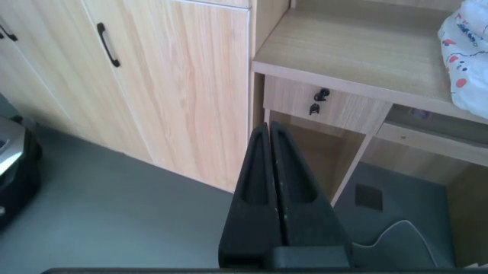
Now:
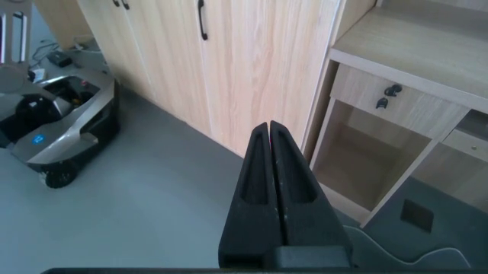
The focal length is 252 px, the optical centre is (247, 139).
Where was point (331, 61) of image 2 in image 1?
[256, 73]
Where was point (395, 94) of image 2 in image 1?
[324, 99]
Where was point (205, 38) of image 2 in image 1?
[117, 64]
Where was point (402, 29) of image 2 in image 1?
[319, 29]
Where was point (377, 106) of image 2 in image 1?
[311, 112]
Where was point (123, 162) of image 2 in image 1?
[55, 215]
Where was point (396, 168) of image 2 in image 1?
[341, 160]
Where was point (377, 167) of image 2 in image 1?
[325, 160]
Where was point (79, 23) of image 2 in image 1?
out of view
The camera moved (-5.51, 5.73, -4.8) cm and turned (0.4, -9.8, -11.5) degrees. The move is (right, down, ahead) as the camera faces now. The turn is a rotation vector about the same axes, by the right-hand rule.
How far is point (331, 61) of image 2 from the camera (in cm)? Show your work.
In image 1: (256, 73)
Lens distortion: small
With the camera's turn undone = (256, 73) rotated by (-0.4, 9.8, 11.5) degrees = (313, 81)
Shift in y = 81 − 61 = 20 px
Pixels from centre = 81 − 139 = -58 px
Depth = (focal length × move down − pixels from centre × move ahead) / shift = (252 × 5.73 − (-58) × (-4.8)) / 20 = (1443.96 − 278.4) / 20 = 1165.56 / 20 = 58.3 cm
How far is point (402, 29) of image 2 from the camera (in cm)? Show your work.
In image 1: (319, 29)
Lens distortion: small
With the camera's turn undone = (319, 29) rotated by (-0.4, 9.8, 11.5) degrees = (391, 45)
Shift in y = 45 − 29 = 16 px
Pixels from centre = 45 − 139 = -94 px
Depth = (focal length × move down − pixels from centre × move ahead) / shift = (252 × 5.73 − (-94) × (-4.8)) / 16 = (1443.96 − 451.2) / 16 = 992.76 / 16 = 62.0 cm
